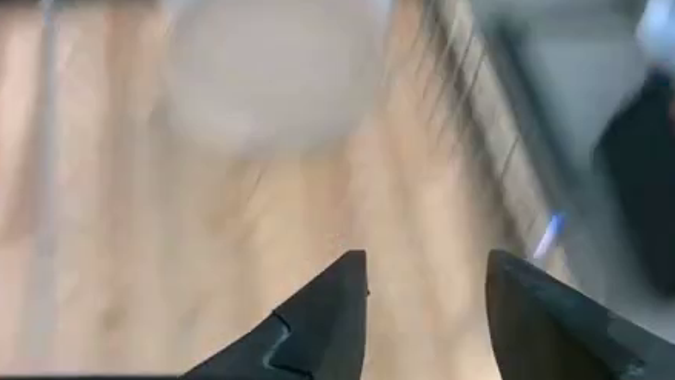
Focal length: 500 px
1. What's the range from the camera to pixel x=471, y=20?
1. 0.391 m
2. 0.580 m
3. 0.861 m
2
2. Give the depth of pixel x=262, y=360 relative to the camera.
1. 0.063 m
2. 0.014 m
3. 0.030 m
1
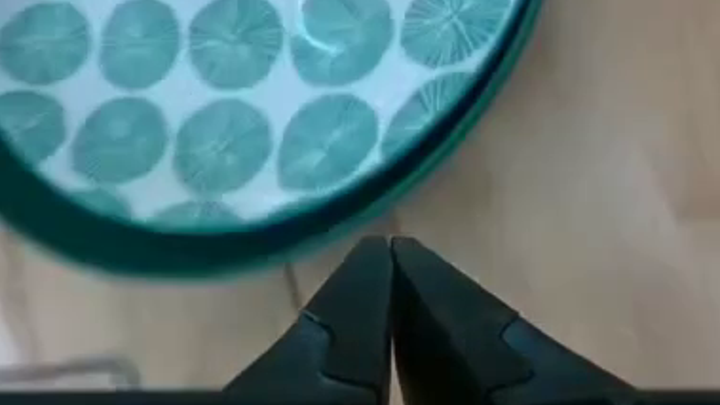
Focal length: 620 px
3. What's the range from the camera to pixel x=498, y=111?
1. 0.152 m
2. 0.105 m
3. 0.221 m
4. 0.321 m
3
4. Give the depth of pixel x=84, y=377 relative to the camera.
1. 0.139 m
2. 0.075 m
3. 0.258 m
4. 0.041 m
3
